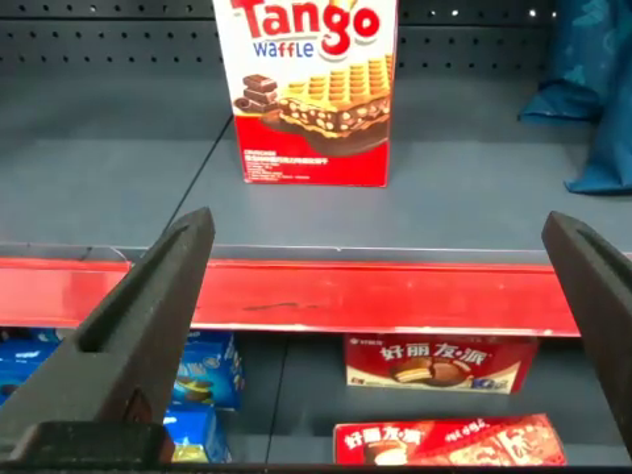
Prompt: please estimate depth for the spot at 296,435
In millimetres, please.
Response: 580 mm

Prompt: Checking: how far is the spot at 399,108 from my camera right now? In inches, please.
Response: 15.4 in

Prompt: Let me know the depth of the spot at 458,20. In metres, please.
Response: 0.413 m

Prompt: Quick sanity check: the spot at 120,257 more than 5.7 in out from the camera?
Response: yes

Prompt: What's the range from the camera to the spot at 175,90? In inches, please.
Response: 17.4 in

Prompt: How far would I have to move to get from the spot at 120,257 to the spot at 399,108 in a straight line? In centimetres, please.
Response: 26.6 cm

